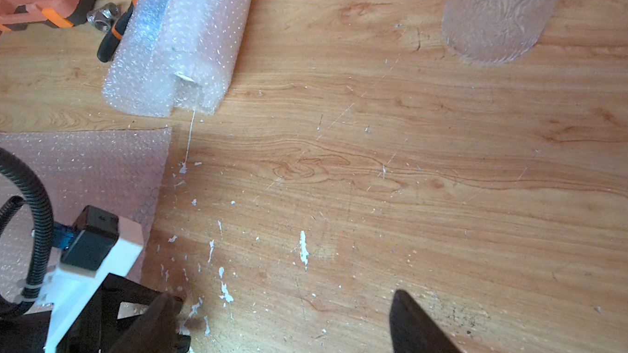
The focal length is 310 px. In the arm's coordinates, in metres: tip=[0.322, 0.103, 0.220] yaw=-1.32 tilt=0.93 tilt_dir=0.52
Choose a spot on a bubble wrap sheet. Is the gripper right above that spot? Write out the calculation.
Bubble wrap sheet: pixel (100, 168)
Going straight down, the gripper lands at: (363, 290)
Gap right in the picture ≈ -0.343 m
Gap up in the picture ≈ 0.137 m
Picture right, in the arm's axes = (cos(yaw), sin(yaw)) = (cos(-1.32), sin(-1.32)) = (0.248, -0.969)
Picture up, in the arm's axes = (-sin(yaw), cos(yaw)) = (0.969, 0.248)
Move = gap right × picture right + gap up × picture up = -0.343 × (0.248, -0.969) + 0.137 × (0.969, 0.248) = (0.048, 0.366) m
Goal = tip + move = (0.322, 0.103) + (0.048, 0.366) = (0.370, 0.469) m
Distance to move = √(0.048² + 0.366²) = 0.369 m
Lined up (within 0.02 m)? 0.369 ≥ 0.02, so no
